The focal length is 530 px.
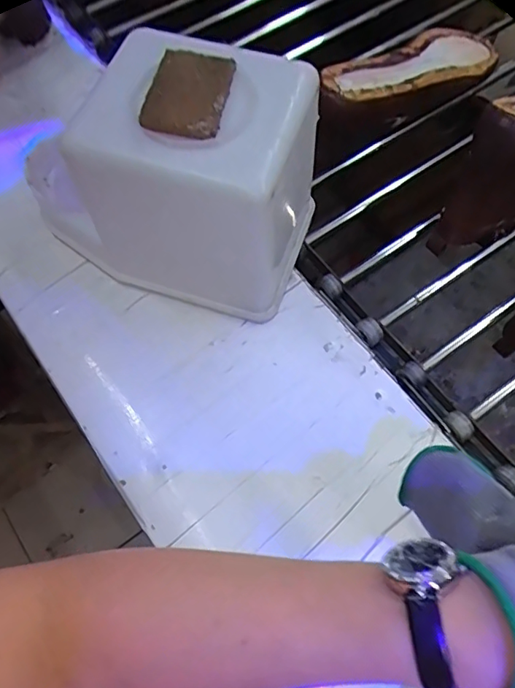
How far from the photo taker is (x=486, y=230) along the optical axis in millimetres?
546

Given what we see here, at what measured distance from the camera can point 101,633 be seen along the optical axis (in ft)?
0.741

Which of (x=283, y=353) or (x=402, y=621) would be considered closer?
(x=402, y=621)

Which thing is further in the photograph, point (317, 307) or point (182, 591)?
point (317, 307)

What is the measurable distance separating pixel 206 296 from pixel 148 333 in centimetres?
6.1

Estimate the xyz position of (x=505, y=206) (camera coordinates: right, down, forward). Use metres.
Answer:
(0.248, -0.137, 0.529)

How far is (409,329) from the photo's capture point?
0.704 m

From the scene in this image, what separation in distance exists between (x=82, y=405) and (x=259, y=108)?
0.889ft

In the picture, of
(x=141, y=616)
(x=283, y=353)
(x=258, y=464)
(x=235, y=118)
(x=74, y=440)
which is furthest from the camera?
(x=74, y=440)

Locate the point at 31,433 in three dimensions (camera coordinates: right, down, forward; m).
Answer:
(-0.483, 0.191, 1.139)

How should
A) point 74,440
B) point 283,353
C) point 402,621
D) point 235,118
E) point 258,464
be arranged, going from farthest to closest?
point 74,440 → point 283,353 → point 258,464 → point 235,118 → point 402,621

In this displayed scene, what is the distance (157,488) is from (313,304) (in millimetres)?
209

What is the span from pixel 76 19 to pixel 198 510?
748mm

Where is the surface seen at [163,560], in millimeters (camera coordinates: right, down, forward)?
(-43, 99, 243)

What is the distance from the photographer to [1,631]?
222mm

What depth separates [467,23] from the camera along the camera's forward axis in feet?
2.373

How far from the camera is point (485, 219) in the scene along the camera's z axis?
53.8cm

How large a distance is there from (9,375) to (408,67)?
836mm

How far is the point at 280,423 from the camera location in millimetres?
432

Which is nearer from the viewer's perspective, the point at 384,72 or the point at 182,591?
the point at 182,591

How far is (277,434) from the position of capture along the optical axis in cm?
43.0

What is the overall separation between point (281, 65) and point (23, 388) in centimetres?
84.8

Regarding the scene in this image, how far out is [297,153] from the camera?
39.1 cm
